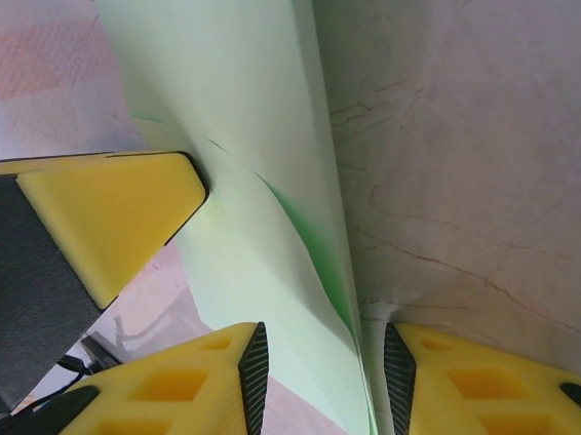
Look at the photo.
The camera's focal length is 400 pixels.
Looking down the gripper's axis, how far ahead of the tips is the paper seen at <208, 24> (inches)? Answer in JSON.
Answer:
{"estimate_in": 0.9}
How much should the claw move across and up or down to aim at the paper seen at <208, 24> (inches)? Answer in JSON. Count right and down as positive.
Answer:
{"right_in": -1.0, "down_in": -2.6}
